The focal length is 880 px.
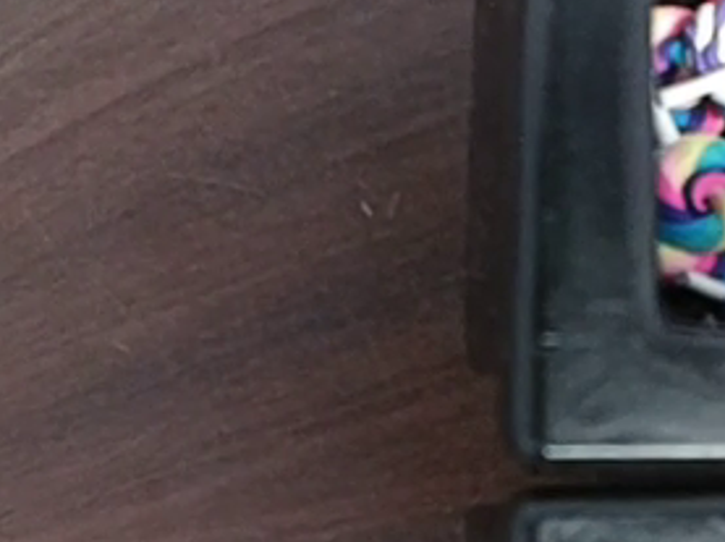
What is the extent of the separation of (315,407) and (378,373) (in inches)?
0.64

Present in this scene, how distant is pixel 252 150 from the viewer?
0.206m

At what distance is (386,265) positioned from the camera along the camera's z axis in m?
0.194

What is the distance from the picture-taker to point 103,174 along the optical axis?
0.216 meters

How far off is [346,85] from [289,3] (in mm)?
27

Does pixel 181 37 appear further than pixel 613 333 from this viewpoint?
Yes

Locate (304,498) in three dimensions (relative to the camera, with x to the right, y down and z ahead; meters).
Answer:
(-0.014, 0.050, 0.193)

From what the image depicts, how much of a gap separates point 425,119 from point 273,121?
0.036 metres

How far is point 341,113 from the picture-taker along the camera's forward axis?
0.201m

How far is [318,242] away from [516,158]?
14.0cm

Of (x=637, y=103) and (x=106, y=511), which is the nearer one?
(x=637, y=103)

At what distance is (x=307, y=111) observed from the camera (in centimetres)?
20.3

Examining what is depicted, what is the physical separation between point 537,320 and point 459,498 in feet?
0.441

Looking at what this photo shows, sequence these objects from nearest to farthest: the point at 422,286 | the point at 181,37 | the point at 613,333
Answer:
the point at 613,333
the point at 422,286
the point at 181,37

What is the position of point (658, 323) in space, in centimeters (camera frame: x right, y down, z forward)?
(2.0, 0.3, 5.7)

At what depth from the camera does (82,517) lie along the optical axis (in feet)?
0.679

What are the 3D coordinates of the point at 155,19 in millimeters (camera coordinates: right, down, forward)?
(-54, -64, 218)

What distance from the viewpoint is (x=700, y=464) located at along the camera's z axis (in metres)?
0.056

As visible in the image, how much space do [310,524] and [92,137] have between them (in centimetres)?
11.0

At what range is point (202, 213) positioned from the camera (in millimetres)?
207

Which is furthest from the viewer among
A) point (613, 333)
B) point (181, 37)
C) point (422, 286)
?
point (181, 37)

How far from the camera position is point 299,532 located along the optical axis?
7.56 inches
